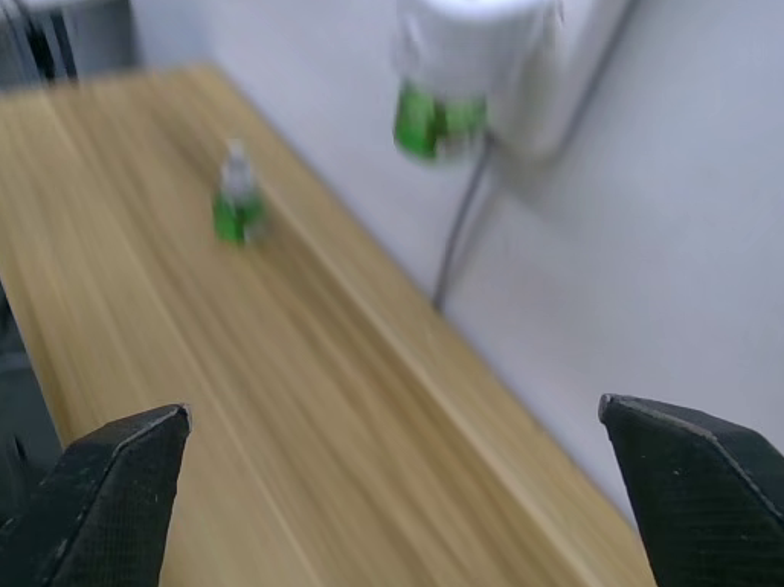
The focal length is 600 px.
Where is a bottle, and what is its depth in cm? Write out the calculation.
Pixel: (237, 209)
Edge pixels: (239, 142), (239, 243)
Size in pixels = 243 - 142 = 101 px
Physical size ≈ 8.1 cm
Depth = focal length · physical size / size in pixels = 600 · 8.1 / 101 = 48.1 cm
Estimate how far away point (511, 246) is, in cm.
43.5
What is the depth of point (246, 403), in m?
0.40
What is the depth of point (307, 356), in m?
0.43
